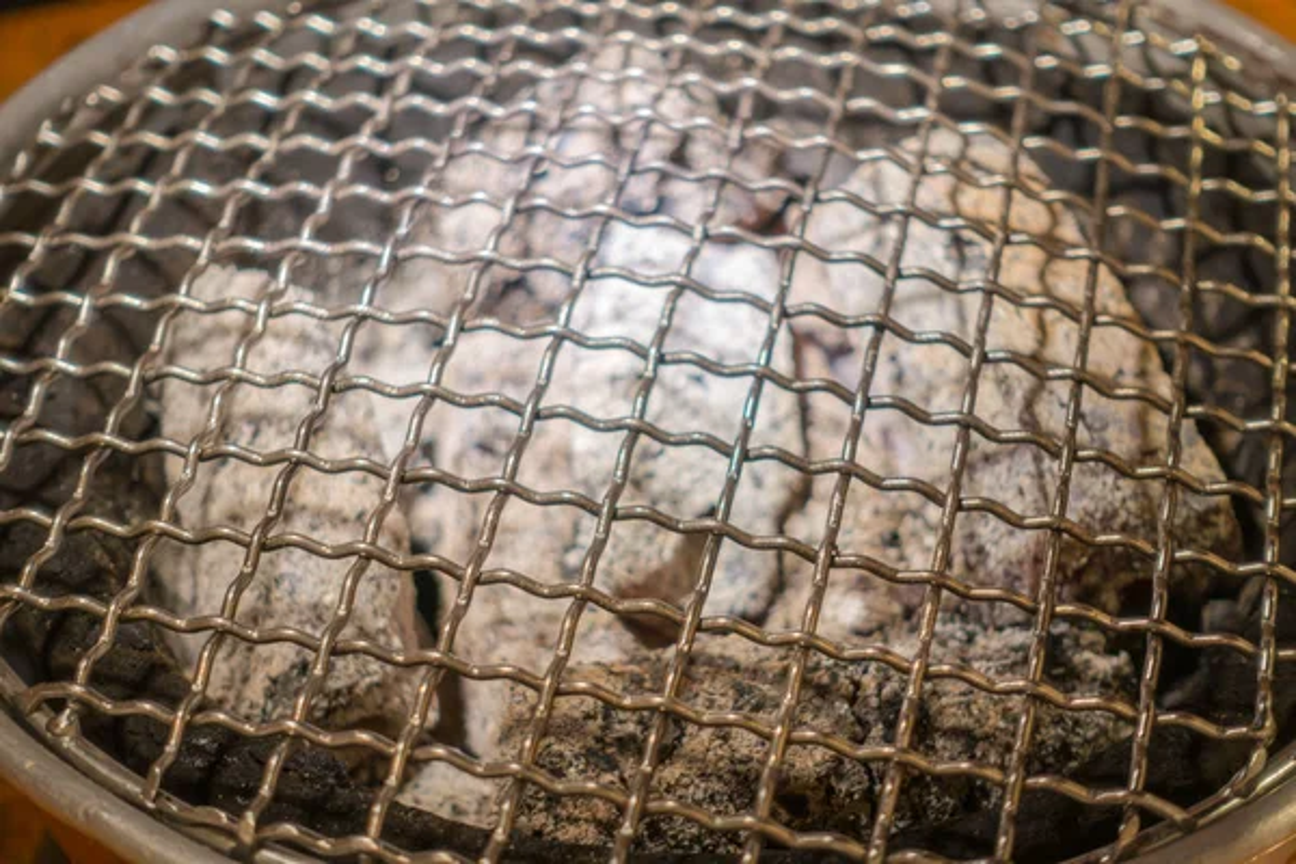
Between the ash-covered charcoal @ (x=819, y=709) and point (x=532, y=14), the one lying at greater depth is point (x=532, y=14).
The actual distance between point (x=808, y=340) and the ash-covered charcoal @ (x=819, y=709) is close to 7.0 centimeters.
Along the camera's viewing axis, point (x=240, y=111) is 36.6 centimeters out.
